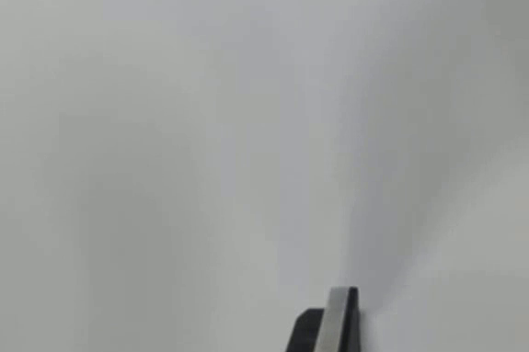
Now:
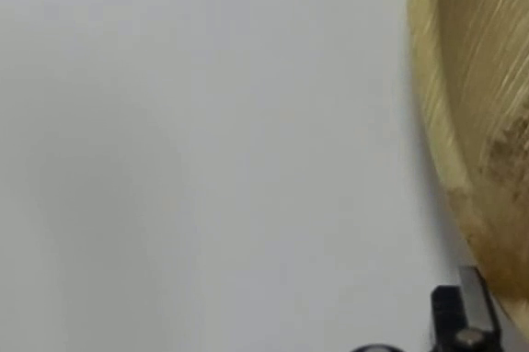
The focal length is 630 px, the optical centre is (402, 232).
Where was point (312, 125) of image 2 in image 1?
[472, 225]
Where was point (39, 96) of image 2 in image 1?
[232, 211]
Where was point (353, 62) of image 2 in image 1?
[511, 165]
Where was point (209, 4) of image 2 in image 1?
[383, 119]
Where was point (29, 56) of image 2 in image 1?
[226, 175]
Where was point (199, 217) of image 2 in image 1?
[367, 315]
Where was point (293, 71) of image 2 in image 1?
[456, 176]
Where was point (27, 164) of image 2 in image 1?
[220, 272]
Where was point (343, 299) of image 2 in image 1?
out of view
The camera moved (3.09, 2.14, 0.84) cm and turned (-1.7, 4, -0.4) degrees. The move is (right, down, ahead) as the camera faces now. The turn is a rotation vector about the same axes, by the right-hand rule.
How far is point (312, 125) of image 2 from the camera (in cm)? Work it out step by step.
Same point in image 1: (472, 225)
Lens distortion: small
Without the rotation = (472, 225) rotated by (1.7, -4, 0.4) degrees = (428, 207)
Disparity in x = 428 − 312 = 116 px
Pixels from centre = 428 − 402 = 26 px
Depth = (focal length × move right − pixels from centre × move ahead) / disparity = (630 × 3.09 − 26 × 0.84) / 116 = (1946.7 − 21.84) / 116 = 1924.86 / 116 = 16.6 cm
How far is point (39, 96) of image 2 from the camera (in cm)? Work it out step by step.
Same point in image 1: (232, 211)
Lens distortion: small
Without the rotation = (232, 211) rotated by (1.7, -4, 0.4) degrees = (184, 190)
Disparity in x = 184 − 39 = 145 px
Pixels from centre = 184 − 402 = -218 px
Depth = (focal length × move right − pixels from centre × move ahead) / disparity = (630 × 3.09 − (-218) × 0.84) / 145 = (1946.7 − (-183.12)) / 145 = 2129.82 / 145 = 14.7 cm
